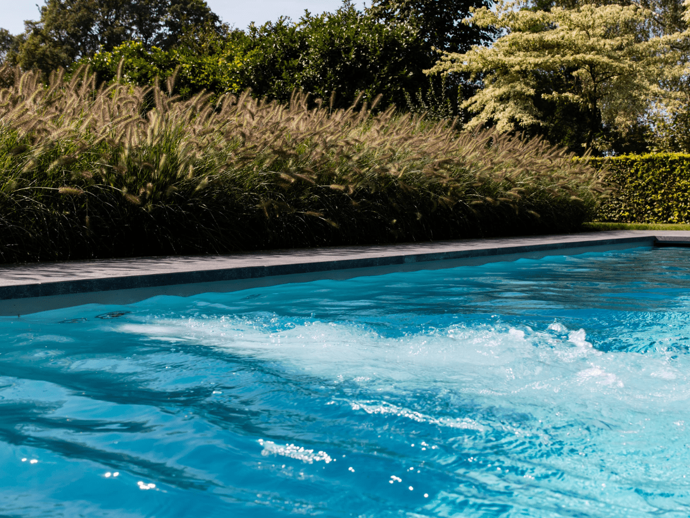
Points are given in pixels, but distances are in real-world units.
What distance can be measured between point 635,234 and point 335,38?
29.6ft

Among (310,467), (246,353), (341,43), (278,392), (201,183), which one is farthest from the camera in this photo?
(341,43)

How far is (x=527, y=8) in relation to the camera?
18909 mm

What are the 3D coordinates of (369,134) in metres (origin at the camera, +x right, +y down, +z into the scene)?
(0.30, -1.50, 9.04)

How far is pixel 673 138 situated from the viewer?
2088 cm

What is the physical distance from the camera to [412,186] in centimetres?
879

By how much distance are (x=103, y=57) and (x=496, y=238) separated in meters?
14.3

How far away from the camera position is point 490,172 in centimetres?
1000

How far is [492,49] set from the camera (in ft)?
56.7

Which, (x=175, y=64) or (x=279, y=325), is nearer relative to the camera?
(x=279, y=325)

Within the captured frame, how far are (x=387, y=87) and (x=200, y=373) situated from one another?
14.4 m

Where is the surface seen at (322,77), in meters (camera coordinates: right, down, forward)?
(-0.50, -4.12, 17.15)

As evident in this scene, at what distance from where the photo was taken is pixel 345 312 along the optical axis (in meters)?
5.04

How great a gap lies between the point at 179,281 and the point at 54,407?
2.42 meters

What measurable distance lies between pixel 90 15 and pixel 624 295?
37928 mm

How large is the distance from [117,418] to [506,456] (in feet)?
4.62

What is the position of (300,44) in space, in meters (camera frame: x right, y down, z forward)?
(-1.01, -5.00, 17.66)

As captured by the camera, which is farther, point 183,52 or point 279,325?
point 183,52

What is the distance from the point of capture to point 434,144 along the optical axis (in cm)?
913

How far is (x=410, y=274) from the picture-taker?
683 centimetres

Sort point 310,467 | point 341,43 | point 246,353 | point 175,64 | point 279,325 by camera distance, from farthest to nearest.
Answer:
point 175,64 → point 341,43 → point 279,325 → point 246,353 → point 310,467

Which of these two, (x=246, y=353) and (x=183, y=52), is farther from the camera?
(x=183, y=52)

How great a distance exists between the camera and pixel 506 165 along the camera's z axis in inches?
419
